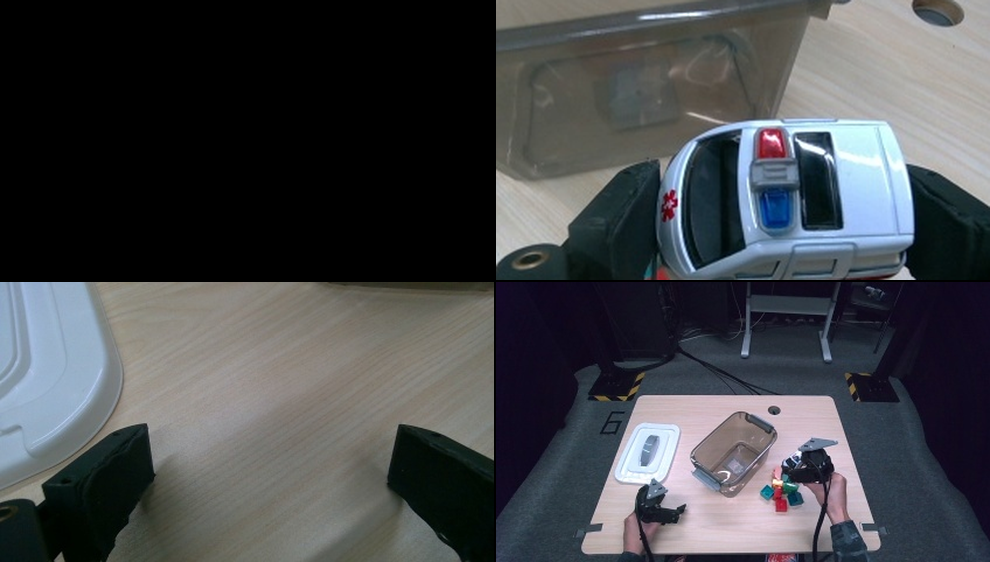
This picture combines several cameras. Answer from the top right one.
Tell me how far into the scene the toy ambulance near (787,202) sits, measured from the camera. (in metres)
0.070 m
Based on this photo, what's the distance between the point at (971,129) and the point at (860,98) in metres?
0.087 m
For this image, determine the depth of the point at (971,129). (in metres)
0.271 m
Estimate depth: the point at (799,152). (in metres)
0.077 m
Please give distance of the toy ambulance near (787,202) from the point at (606,116). (in metres)
0.150 m
Is the point at (849,47) further back in the scene than the point at (918,173)? Write 1 for yes and 0 for no.
1
From where this photo was taken, how far away is the point at (860,98) in metres?
0.285 m
How far is the point at (731,250) from where the picture was taken in metres?
0.073 m
